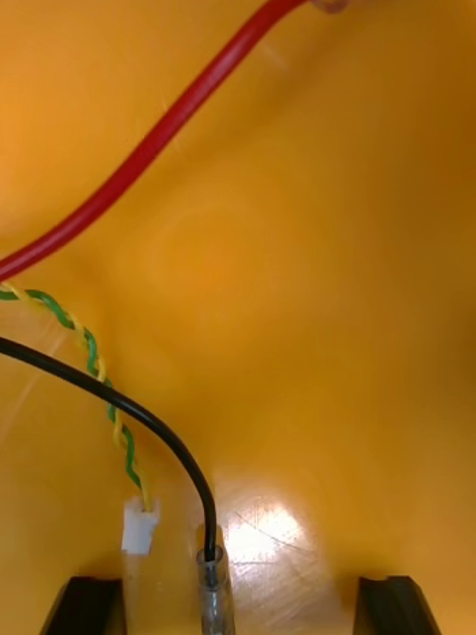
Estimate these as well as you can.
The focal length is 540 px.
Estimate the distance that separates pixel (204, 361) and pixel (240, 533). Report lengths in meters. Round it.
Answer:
0.04 meters
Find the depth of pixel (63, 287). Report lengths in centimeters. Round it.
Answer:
8 centimeters
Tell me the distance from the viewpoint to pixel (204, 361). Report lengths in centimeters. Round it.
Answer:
8 centimeters
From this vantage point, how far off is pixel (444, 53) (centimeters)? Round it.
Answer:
7 centimeters
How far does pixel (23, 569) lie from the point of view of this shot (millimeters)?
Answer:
97 millimeters
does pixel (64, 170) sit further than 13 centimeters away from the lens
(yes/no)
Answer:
no
